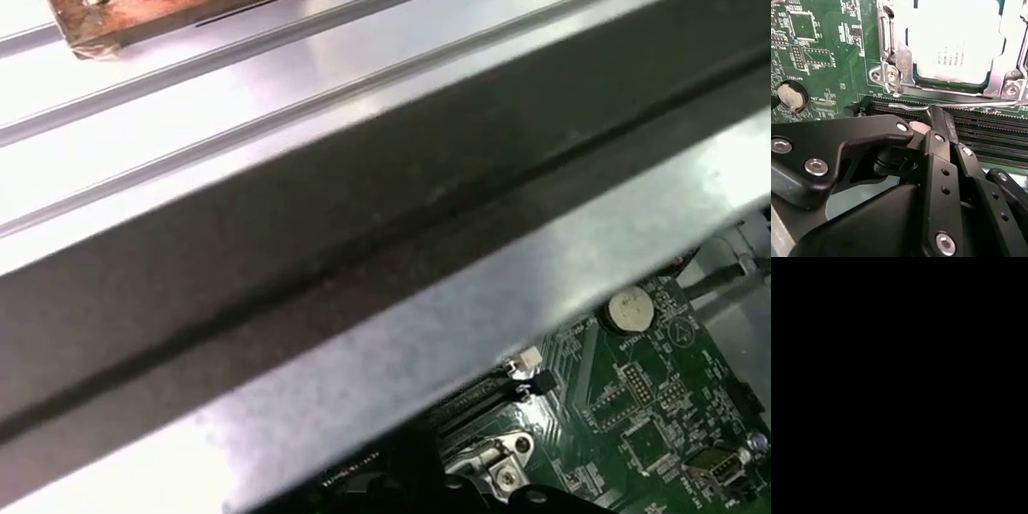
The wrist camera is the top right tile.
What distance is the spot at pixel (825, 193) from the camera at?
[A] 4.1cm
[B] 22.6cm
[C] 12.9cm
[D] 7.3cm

[D]

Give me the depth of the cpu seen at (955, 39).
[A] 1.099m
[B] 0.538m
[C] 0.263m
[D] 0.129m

[D]

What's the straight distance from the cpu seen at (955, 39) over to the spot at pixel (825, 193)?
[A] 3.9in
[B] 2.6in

[A]

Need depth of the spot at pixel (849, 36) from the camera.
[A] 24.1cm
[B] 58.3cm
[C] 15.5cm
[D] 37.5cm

[C]

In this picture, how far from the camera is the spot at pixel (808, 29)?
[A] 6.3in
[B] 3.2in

[A]

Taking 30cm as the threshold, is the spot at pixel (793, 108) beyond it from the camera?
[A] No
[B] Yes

[A]

